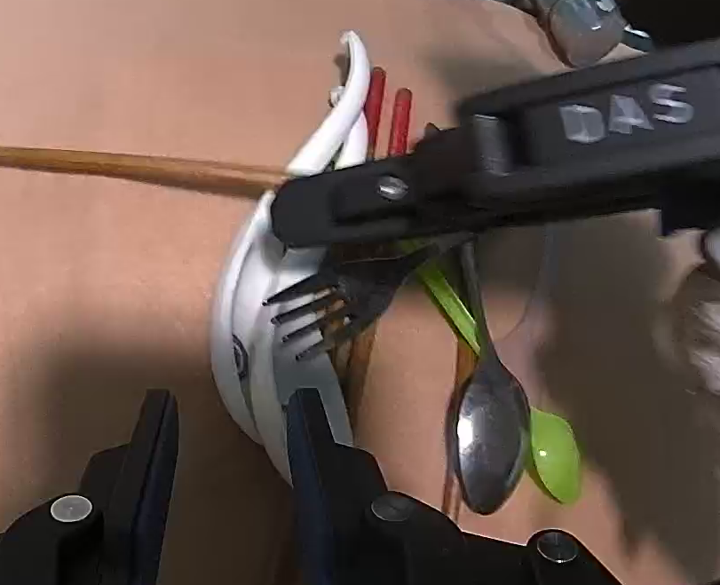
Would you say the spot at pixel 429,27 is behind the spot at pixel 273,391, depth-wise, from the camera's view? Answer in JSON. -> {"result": true}
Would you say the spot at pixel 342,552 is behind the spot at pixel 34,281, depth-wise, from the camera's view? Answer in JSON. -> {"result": false}
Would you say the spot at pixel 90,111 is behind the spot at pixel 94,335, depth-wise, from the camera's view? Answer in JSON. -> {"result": true}
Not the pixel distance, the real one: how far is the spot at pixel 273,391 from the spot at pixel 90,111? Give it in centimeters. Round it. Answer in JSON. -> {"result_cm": 12}
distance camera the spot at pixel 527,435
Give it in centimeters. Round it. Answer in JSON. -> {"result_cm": 19}
